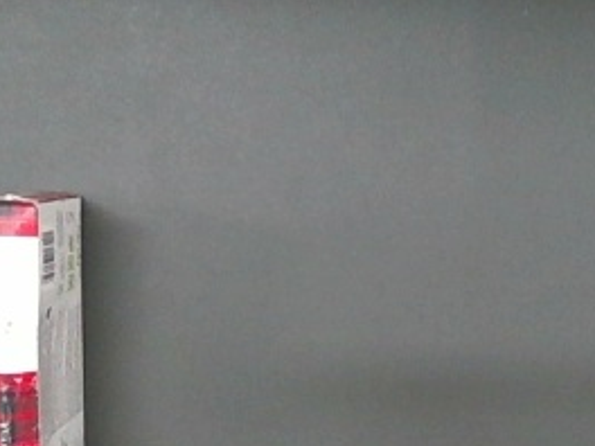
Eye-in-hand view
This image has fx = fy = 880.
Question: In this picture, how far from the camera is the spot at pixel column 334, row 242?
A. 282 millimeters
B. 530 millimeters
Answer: B

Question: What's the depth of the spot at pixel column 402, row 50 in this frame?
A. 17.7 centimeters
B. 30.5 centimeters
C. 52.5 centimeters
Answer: C

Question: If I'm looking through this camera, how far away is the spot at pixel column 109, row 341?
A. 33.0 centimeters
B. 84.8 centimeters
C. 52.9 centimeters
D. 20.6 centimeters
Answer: C

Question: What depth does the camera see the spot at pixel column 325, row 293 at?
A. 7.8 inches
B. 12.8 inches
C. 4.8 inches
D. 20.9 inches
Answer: D

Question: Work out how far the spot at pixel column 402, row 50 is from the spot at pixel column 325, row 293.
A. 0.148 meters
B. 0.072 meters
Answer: A

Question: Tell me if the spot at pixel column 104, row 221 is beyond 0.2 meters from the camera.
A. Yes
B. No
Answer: A

